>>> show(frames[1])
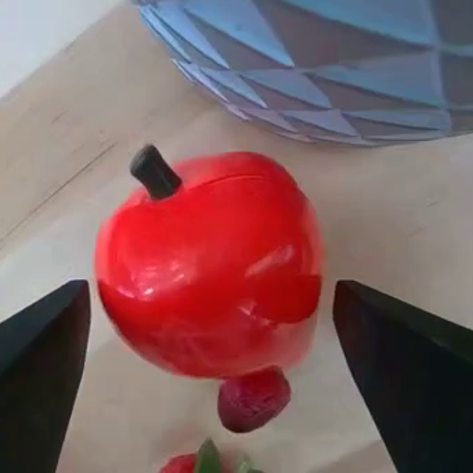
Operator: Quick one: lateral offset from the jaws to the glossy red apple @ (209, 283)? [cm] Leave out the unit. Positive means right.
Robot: -0.5
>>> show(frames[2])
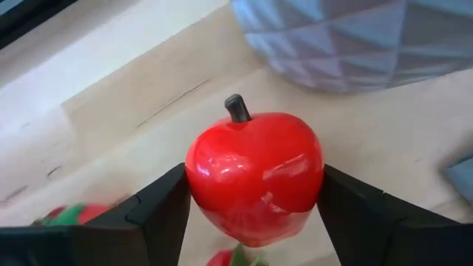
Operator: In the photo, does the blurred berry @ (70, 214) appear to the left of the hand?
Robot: yes
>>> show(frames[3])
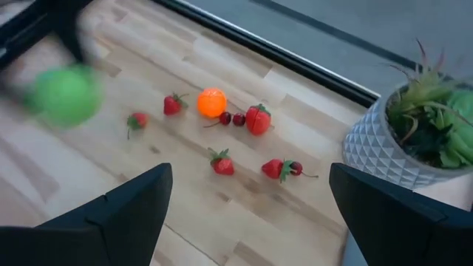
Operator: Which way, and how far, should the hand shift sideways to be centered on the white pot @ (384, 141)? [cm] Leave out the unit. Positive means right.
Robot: +17.3
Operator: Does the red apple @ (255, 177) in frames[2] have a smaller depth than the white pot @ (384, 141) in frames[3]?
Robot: yes
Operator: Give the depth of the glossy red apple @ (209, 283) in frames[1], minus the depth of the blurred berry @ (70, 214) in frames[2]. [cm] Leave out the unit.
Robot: -4.5
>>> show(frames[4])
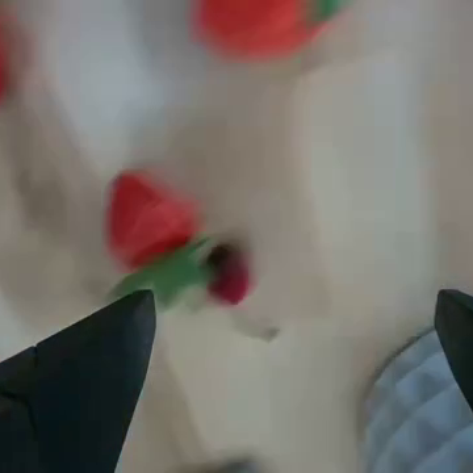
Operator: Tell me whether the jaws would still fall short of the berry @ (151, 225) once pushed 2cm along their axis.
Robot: yes
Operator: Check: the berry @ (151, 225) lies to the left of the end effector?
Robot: yes
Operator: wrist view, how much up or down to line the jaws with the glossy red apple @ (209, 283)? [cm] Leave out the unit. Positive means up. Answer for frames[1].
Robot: +1.5
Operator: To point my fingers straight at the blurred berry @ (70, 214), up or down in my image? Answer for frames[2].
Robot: down
